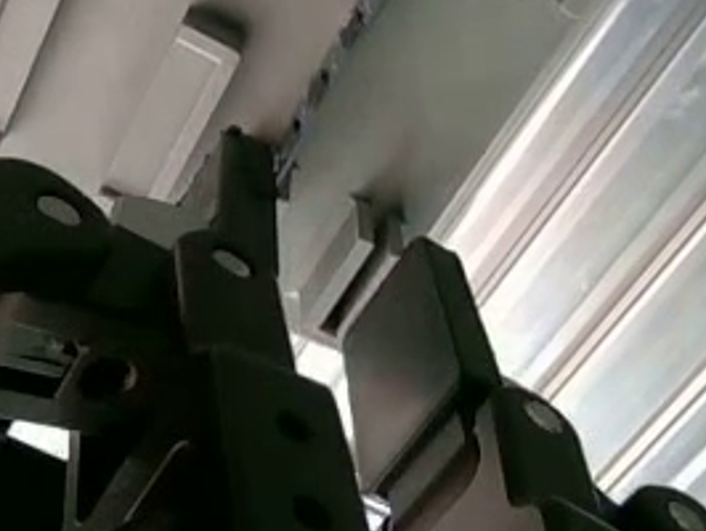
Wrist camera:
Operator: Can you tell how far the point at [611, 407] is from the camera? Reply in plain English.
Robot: Around 0.349 meters.
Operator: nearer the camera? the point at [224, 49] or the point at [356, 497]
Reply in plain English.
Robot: Should be the point at [356, 497].
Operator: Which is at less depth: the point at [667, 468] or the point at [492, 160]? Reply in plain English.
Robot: Closer: the point at [492, 160]
